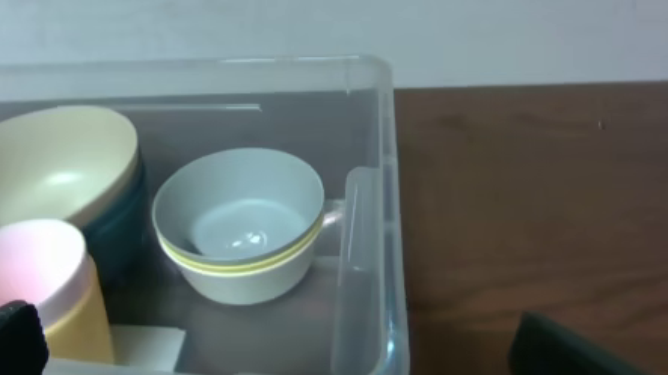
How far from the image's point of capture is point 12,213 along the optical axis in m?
0.368

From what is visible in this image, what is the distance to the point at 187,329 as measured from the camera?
32.8cm

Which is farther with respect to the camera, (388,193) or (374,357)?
(388,193)

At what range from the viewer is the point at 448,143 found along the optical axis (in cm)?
50.4

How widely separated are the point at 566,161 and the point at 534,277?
0.513ft

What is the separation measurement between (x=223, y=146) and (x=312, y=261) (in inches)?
4.74

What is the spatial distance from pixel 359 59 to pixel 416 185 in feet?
0.480

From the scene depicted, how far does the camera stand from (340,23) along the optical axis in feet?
1.785

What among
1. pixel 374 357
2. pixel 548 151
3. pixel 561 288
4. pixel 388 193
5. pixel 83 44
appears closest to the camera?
pixel 374 357

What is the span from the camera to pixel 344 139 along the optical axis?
387mm

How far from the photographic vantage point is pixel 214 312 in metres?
0.340

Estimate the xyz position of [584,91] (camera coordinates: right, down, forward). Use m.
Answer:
(0.276, -0.108, 0.579)

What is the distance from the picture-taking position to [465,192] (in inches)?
17.50

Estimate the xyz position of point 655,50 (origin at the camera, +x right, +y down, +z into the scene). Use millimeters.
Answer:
(341, -148, 563)

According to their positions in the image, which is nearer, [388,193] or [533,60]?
[388,193]

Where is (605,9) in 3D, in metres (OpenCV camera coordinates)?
(0.278, -0.184, 0.535)

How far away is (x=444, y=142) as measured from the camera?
1.664ft

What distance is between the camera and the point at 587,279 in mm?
362

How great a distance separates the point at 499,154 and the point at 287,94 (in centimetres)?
22.8

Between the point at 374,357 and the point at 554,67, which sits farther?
the point at 554,67

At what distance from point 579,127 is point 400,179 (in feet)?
0.655

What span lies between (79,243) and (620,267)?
35.6cm

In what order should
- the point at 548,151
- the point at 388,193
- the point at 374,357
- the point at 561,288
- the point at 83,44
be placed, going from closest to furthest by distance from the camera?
the point at 374,357
the point at 388,193
the point at 561,288
the point at 548,151
the point at 83,44
